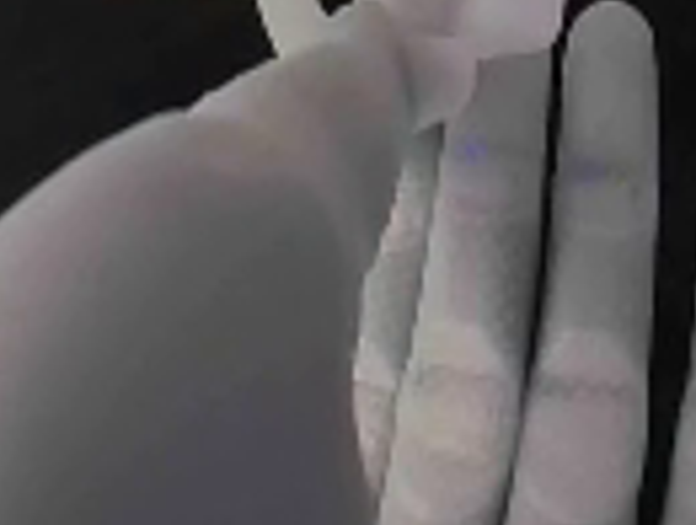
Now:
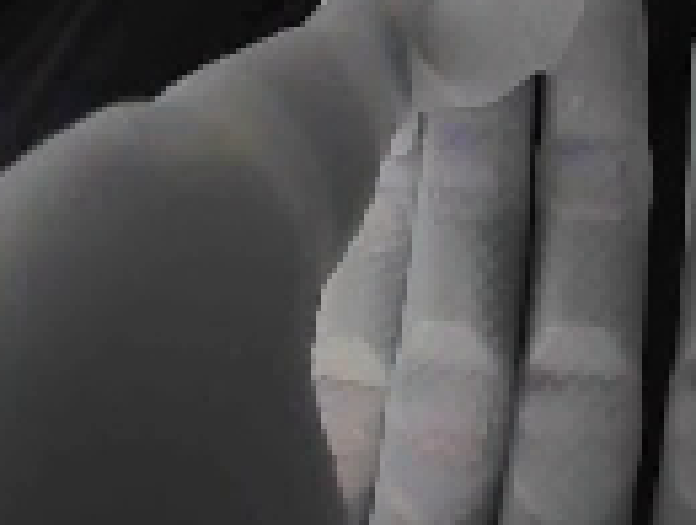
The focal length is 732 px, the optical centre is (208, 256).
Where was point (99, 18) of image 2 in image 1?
out of view
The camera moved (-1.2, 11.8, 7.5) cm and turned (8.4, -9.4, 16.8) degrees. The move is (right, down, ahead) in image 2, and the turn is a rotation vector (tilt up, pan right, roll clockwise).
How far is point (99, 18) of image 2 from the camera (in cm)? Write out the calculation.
Same point in image 1: out of view, so can't triangulate
Estimated depth ~ 116.6 cm
